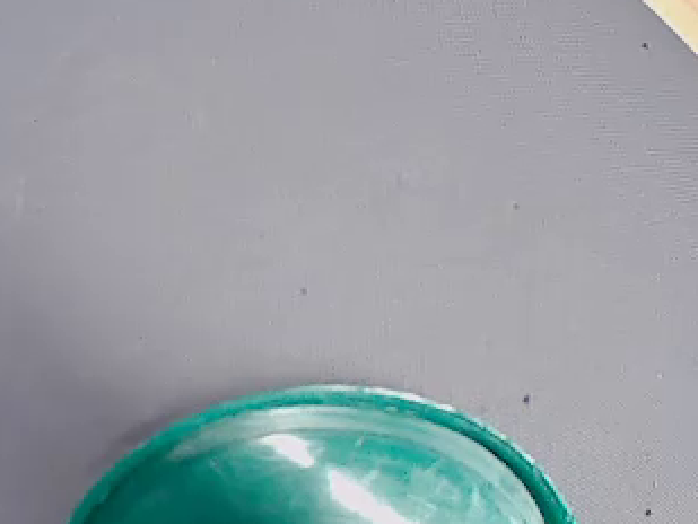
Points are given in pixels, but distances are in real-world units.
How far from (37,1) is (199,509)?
3.69 inches

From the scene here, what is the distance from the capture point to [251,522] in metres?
0.081

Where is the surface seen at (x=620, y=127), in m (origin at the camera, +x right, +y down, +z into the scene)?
(0.050, -0.026, 0.102)

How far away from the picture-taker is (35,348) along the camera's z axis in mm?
84

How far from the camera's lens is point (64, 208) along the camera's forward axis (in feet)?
0.289

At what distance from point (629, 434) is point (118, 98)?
99 mm

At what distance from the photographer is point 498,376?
9.2 centimetres

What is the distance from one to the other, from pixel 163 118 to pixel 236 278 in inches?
1.09

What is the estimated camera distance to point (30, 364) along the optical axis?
8.4 centimetres

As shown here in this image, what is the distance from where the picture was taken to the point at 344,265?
92 millimetres

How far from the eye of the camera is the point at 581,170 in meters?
0.099

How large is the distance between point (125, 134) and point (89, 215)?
1.4 centimetres

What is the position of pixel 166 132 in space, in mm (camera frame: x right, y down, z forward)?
(-27, -20, 92)

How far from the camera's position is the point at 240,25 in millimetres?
97

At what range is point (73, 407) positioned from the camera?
0.083 m

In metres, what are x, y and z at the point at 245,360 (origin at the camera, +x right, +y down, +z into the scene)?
(-0.014, 0.013, 0.088)

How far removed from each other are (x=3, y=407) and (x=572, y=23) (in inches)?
4.75

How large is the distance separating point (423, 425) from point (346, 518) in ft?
0.054
